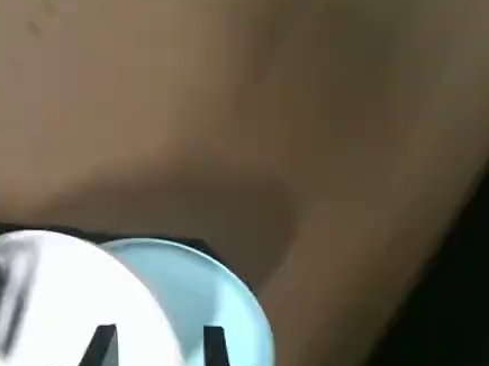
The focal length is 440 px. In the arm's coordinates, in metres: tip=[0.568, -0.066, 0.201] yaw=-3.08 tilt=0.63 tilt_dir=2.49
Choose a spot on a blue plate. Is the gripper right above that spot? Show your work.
Blue plate: at (199, 293)
Where the gripper would land: (38, 150)
Gap right in the picture ≈ 0.091 m
Gap up in the picture ≈ -0.117 m
Picture right, in the arm's axes = (cos(yaw), sin(yaw)) = (cos(-3.08), sin(-3.08)) = (-0.998, -0.062)
Picture up, in the arm's axes = (-sin(yaw), cos(yaw)) = (0.062, -0.998)
Move = gap right × picture right + gap up × picture up = 0.091 × (-0.998, -0.062) + (-0.117) × (0.062, -0.998) = (-0.098, 0.111) m
Goal = tip + move = (0.568, -0.066) + (-0.098, 0.111) = (0.470, 0.045) m
Length of the move = √((-0.098)² + 0.111²) = 0.148 m
Lined up (within 0.02 m)? 0.148 ≥ 0.02, so no
